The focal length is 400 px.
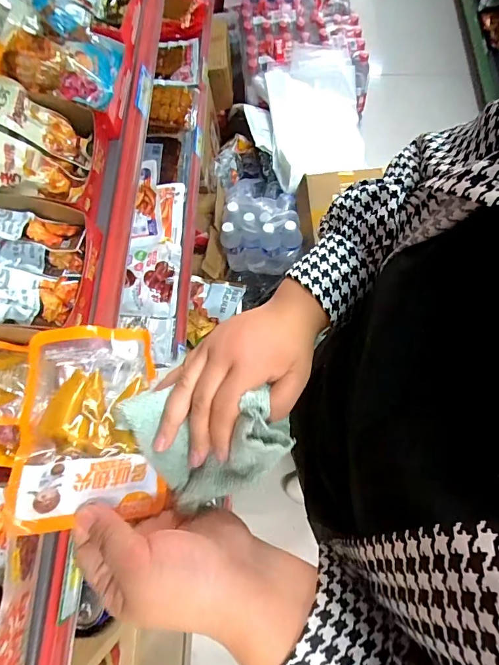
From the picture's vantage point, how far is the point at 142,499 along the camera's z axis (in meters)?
0.298

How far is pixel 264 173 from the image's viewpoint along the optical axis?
129.0cm

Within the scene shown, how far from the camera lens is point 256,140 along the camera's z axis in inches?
49.06

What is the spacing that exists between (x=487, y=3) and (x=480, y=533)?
7.797 ft

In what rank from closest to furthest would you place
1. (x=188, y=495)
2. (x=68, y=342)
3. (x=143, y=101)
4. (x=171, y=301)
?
(x=188, y=495), (x=68, y=342), (x=143, y=101), (x=171, y=301)

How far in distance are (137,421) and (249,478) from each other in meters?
0.091

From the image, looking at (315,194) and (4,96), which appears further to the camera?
(315,194)

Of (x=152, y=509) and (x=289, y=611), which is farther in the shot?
(x=152, y=509)

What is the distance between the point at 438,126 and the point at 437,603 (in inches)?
89.48

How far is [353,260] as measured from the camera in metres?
0.340

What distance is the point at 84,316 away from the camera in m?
0.490

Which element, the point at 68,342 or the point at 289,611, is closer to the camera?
the point at 289,611

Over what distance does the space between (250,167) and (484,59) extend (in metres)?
1.138

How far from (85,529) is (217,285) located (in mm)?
878

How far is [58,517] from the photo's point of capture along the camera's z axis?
27.3 cm

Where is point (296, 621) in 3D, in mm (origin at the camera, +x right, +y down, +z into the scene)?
(31, 176, 257)

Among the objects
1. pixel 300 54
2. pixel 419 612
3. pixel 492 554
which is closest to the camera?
pixel 492 554

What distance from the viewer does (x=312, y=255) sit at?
354 millimetres

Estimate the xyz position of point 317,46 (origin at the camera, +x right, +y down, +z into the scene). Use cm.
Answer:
(22.3, -93.2, 120.4)

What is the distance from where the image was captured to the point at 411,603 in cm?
21.1

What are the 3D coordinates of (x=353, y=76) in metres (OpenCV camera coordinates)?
(0.352, -0.858, 1.238)

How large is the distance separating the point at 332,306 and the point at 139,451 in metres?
0.189

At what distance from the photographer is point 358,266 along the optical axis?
338mm
